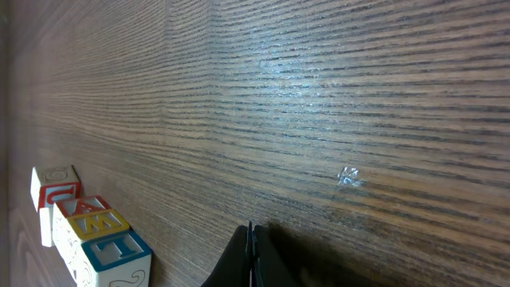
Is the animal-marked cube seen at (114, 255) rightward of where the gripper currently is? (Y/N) N.
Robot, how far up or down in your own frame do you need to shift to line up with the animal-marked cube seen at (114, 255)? Down by 4.6 centimeters.
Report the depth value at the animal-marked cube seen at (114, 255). Approx. 14.4 centimeters.
